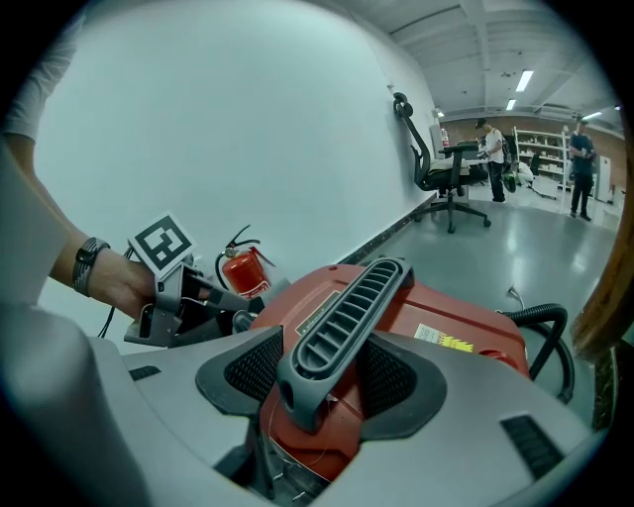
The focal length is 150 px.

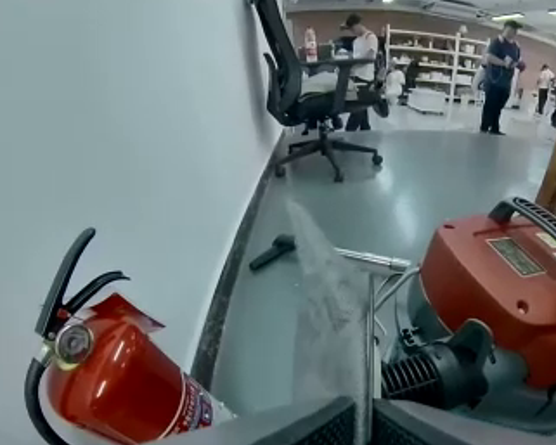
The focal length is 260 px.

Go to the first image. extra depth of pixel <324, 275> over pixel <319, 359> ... 9.7 centimetres
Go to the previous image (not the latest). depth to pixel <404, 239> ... 107.7 centimetres
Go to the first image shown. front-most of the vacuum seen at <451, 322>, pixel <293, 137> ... the vacuum seen at <451, 322>
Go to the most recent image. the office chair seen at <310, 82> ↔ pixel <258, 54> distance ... 45.6 centimetres
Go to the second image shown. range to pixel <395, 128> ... 247.7 centimetres
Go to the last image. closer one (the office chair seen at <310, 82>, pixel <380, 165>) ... the office chair seen at <310, 82>
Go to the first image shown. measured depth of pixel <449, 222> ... 93.3 centimetres
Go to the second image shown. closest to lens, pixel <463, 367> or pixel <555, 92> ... pixel <463, 367>
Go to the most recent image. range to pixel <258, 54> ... 153.8 centimetres
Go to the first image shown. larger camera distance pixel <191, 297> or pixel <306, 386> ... pixel <191, 297>
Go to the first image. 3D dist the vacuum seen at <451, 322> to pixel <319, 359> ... 11.1 centimetres
